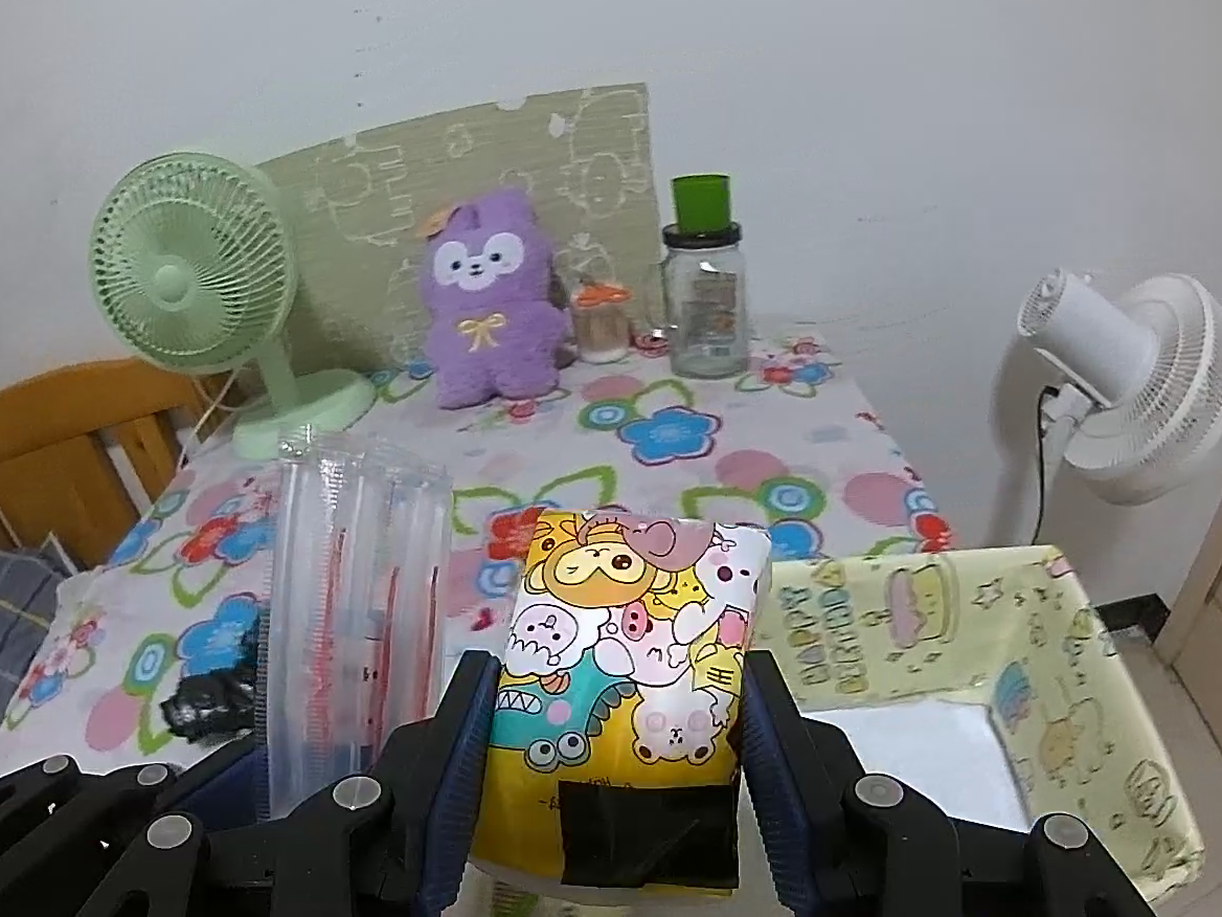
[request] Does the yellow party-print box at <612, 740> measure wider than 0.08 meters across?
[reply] No.
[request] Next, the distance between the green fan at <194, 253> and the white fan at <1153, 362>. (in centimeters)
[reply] 95.9 centimeters.
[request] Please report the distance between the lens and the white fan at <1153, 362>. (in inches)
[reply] 20.3 inches.
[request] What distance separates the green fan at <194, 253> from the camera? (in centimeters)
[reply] 43.4 centimeters.
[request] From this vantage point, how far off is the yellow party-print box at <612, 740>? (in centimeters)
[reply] 10.6 centimeters.
